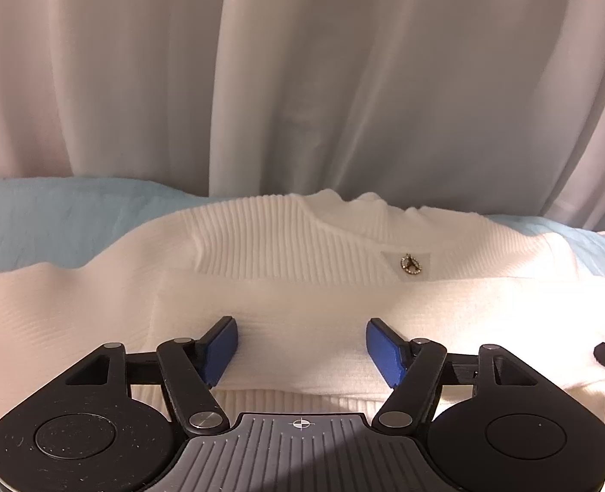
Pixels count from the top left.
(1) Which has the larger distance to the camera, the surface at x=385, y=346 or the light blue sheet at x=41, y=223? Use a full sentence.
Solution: Comparing how far the surface at x=385, y=346 and the light blue sheet at x=41, y=223 are from the camera, the farther is the light blue sheet at x=41, y=223.
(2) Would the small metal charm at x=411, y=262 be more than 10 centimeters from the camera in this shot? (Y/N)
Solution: Y
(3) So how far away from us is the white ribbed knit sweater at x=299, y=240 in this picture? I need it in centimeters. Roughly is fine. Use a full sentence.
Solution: The white ribbed knit sweater at x=299, y=240 sits 22 centimeters from the camera.
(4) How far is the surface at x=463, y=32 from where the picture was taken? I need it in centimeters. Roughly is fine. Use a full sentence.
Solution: In this image, the depth of the surface at x=463, y=32 is roughly 24 centimeters.
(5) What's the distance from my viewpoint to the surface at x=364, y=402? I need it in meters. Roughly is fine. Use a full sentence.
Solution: The z-distance from the camera to the surface at x=364, y=402 is 0.14 meters.
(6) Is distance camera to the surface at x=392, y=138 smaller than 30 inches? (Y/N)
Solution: Y
